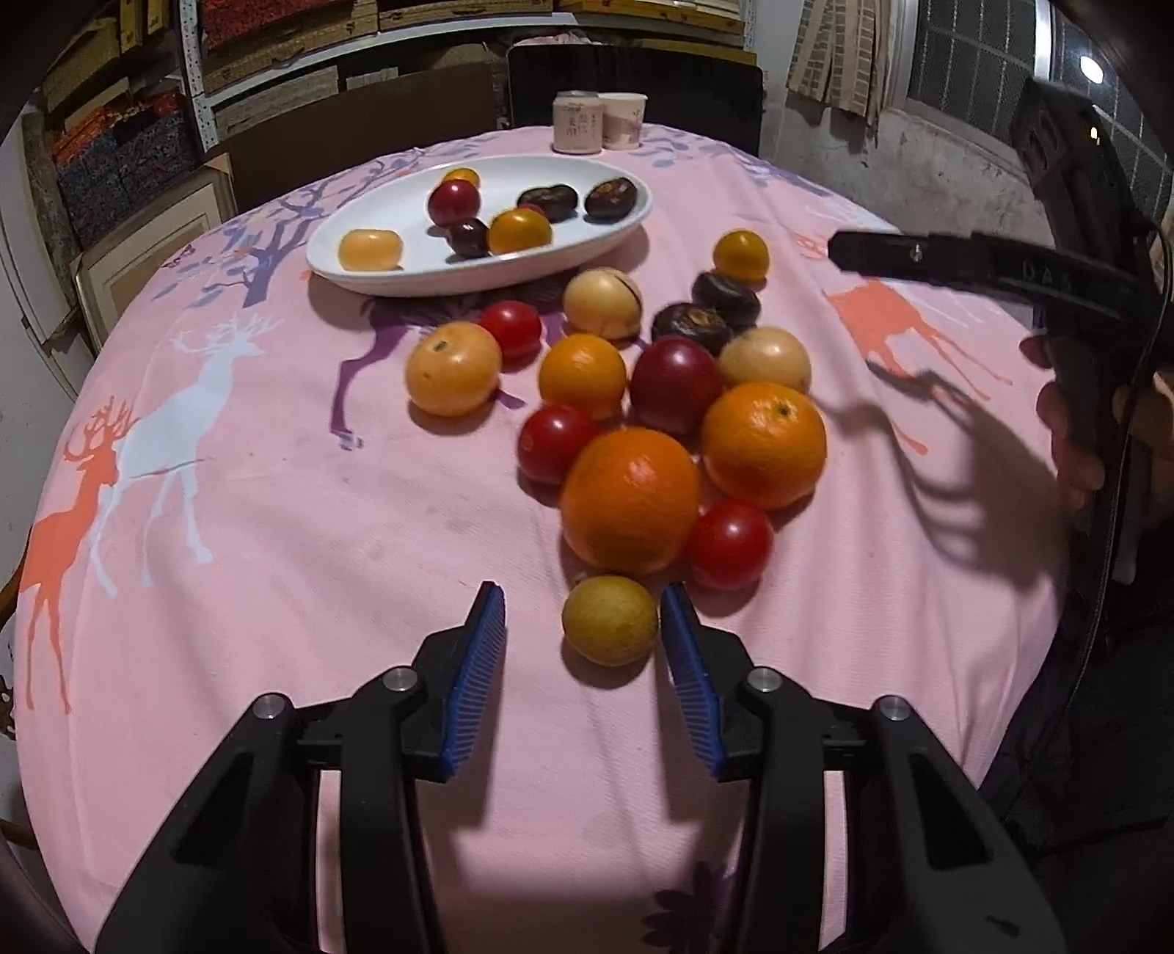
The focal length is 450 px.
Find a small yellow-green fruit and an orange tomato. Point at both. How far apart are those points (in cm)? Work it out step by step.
Small yellow-green fruit: pixel (610, 621), depth ≈ 11.2 cm
Orange tomato: pixel (519, 230), depth ≈ 22.4 cm
Gap in the image plane ≈ 18.3 cm
Depth gap = 22.4 - 11.2 = 11.2 cm
Total distance = √(gap in the image plane² + depth gap²) = √(18.3² + 11.2²) = 21.5 cm
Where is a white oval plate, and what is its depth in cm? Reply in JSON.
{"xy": [382, 276], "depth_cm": 20.3}
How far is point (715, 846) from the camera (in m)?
0.089
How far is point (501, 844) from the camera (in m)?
0.092
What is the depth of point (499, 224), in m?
0.222
